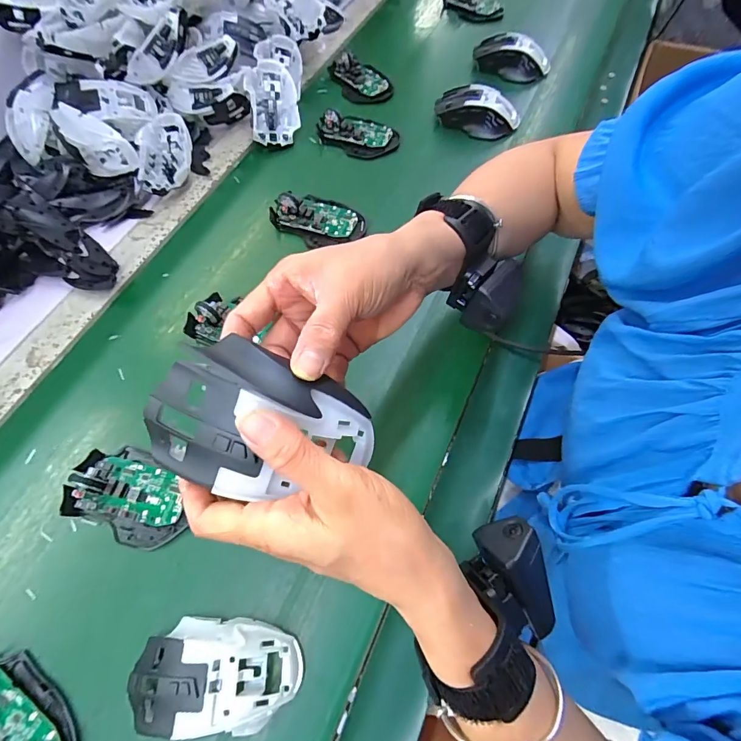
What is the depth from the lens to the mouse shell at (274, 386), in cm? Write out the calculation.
Edge pixels: (168, 372), (366, 466)
Actual size across the view ≈ 11.2 cm
Apparent size = √((366 − 168)² + (466 − 372)²) = 219 px
Focal length ≈ 400 px
Depth = focal length × actual size / apparent size = 400 × 11.2 / 219 = 20.5 cm
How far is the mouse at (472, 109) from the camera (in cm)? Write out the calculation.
Edge pixels: (439, 98), (517, 128)
Actual size across the view ≈ 11.5 cm
Apparent size = √((517 − 439)² + (128 − 98)²) = 84 px
Depth = focal length × actual size / apparent size = 400 × 11.5 / 84 = 54.8 cm
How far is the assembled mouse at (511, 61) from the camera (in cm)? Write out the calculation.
Edge pixels: (474, 47), (548, 72)
Actual size across the view ≈ 11.8 cm
Apparent size = √((548 − 474)² + (72 − 47)²) = 78 px
Depth = focal length × actual size / apparent size = 400 × 11.8 / 78 = 60.5 cm
